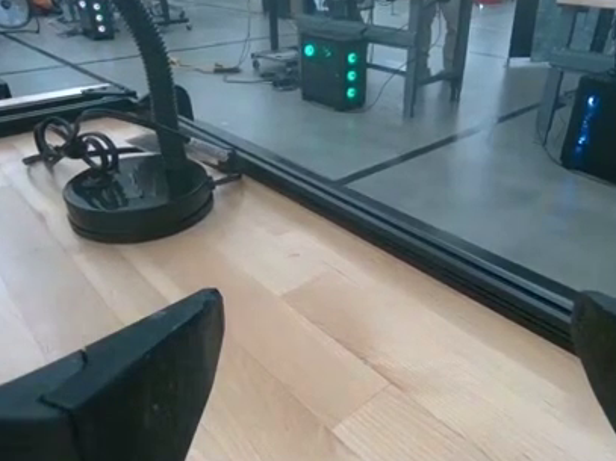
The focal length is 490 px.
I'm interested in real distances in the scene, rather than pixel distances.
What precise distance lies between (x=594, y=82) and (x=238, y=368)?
246.8 cm

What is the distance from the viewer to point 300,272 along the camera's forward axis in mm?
386

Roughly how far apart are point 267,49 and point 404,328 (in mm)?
4549

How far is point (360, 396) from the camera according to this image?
275 mm

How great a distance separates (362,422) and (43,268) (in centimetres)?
28.6

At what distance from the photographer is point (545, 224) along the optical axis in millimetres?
1999

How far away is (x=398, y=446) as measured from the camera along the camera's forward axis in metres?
0.245

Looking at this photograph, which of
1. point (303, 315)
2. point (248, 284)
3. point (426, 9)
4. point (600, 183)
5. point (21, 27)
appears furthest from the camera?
point (21, 27)

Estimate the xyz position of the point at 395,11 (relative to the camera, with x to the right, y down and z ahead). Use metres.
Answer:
(0.642, -1.597, 3.571)

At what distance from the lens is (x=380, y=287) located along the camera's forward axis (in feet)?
1.195

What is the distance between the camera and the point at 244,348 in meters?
0.312

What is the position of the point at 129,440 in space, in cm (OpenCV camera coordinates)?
(-2.8, 3.3, 7.8)

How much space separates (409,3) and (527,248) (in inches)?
83.66

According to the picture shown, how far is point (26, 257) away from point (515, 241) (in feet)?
5.987

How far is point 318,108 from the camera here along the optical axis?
3486mm

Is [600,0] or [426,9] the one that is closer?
[600,0]

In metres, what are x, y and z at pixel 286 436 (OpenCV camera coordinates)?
(-0.011, 0.107, 0.254)

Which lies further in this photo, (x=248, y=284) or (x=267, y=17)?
(x=267, y=17)

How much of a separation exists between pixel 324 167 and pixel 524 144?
120.3 cm

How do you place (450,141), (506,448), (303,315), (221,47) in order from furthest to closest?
(221,47) > (450,141) > (303,315) > (506,448)

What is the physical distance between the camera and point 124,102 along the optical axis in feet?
2.488

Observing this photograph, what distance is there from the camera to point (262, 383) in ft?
0.939

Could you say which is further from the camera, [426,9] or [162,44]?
[426,9]
